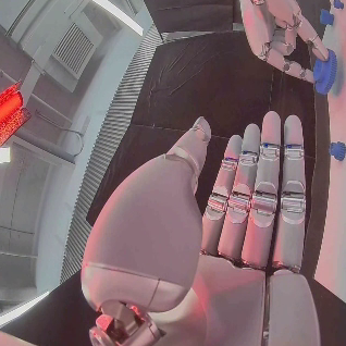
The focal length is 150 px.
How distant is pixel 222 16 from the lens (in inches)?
34.55

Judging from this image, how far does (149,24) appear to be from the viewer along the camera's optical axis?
1667mm

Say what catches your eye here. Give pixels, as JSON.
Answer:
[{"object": "blue toothed gear", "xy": [324, 72]}]

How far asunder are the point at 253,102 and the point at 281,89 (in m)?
0.181

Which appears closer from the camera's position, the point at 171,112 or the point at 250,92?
the point at 250,92

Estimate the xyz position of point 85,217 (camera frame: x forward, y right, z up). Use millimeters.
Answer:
(1328, -889, -354)

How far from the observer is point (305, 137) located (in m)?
0.543

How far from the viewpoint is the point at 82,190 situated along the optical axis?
1.469 metres

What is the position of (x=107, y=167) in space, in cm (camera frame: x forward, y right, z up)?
(132.5, -62.5, 4.4)

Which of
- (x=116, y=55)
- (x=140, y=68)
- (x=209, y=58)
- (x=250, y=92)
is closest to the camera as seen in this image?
(x=250, y=92)

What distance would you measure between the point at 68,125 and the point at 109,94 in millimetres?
993

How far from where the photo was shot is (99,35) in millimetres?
1888

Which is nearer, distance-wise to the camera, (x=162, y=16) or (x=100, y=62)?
(x=162, y=16)

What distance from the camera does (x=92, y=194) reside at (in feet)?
4.471

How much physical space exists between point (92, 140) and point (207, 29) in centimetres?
151.1

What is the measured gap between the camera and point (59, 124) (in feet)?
6.371

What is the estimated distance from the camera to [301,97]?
56.9cm

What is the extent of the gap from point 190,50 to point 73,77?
1.949 metres
